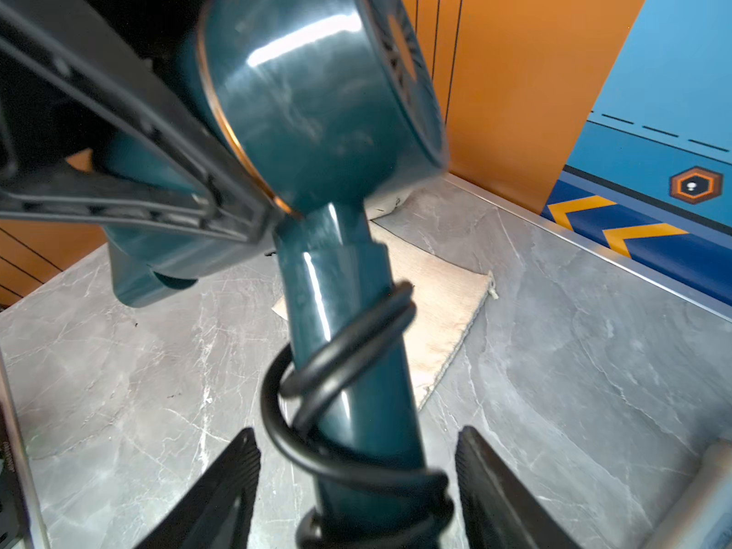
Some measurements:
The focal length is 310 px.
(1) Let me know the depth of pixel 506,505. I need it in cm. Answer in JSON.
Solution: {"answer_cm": 6.8}
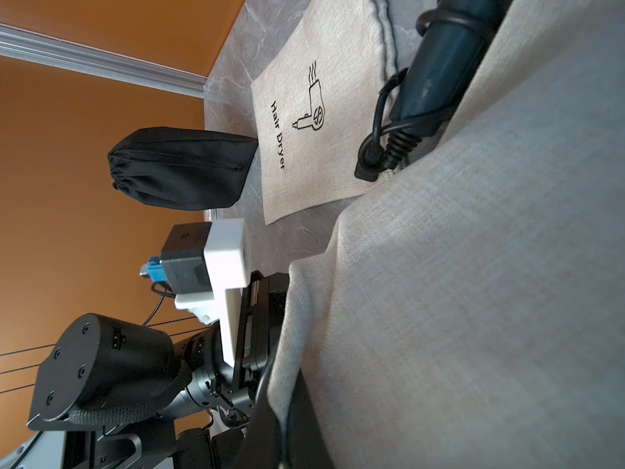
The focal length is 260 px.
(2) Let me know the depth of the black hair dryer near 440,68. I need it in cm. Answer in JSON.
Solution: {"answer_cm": 15.3}
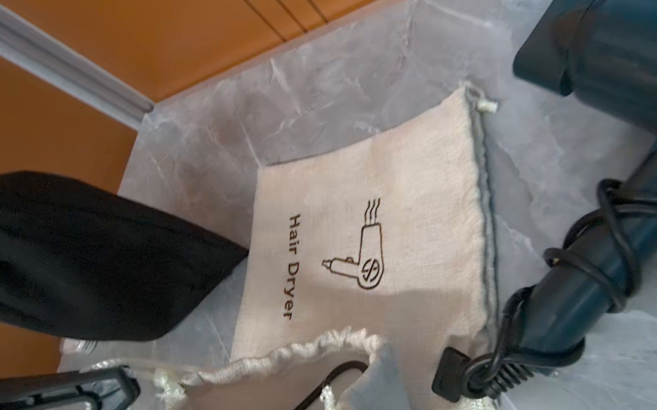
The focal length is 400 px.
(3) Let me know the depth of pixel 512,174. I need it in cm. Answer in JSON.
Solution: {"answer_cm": 26.7}
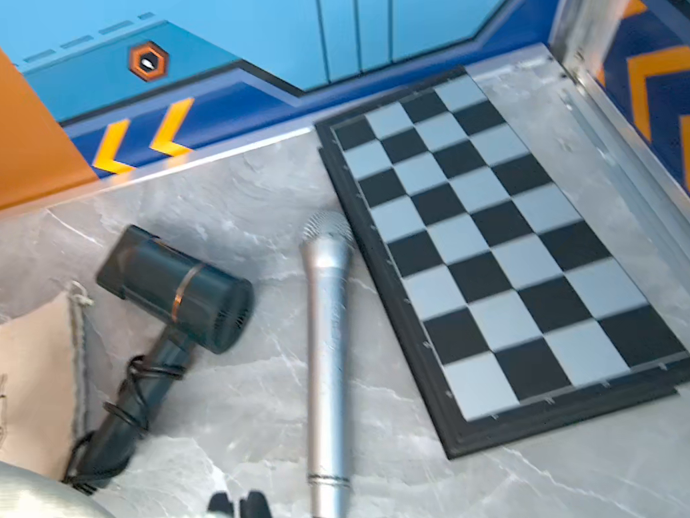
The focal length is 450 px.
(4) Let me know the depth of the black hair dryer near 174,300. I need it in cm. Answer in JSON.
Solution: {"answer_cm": 36.3}
